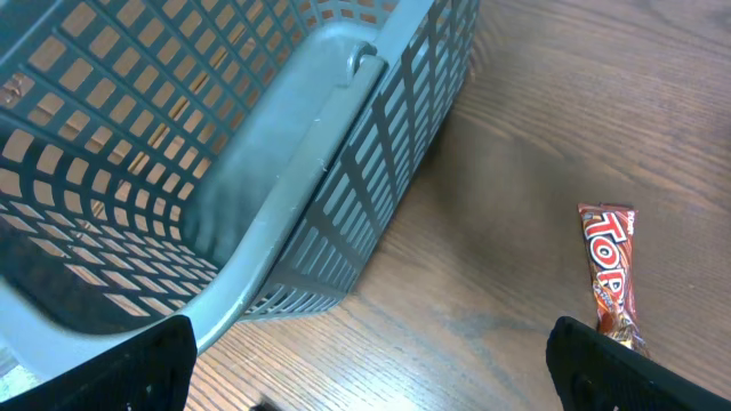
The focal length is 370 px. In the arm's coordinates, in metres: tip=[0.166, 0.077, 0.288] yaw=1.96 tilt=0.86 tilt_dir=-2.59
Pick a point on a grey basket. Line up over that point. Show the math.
Grey basket: pixel (219, 123)
Going straight down, the gripper lands at: (421, 354)
Offset right in the image ≈ -0.226 m
Offset up in the image ≈ 0.253 m
Image right, in the arm's axes = (cos(yaw), sin(yaw)) = (cos(1.96), sin(1.96)) = (-0.379, 0.925)
Image up, in the arm's axes = (-sin(yaw), cos(yaw)) = (-0.925, -0.379)
Move = offset right × image right + offset up × image up = -0.226 × (-0.379, 0.925) + 0.253 × (-0.925, -0.379) = (-0.148, -0.305) m
New position = tip + move = (0.166, 0.077) + (-0.148, -0.305) = (0.018, -0.228) m
Length of the move = √((-0.148)² + (-0.305)²) = 0.339 m
Lined up before moving (within 0.02 m)? 0.339 ≥ 0.02, so no
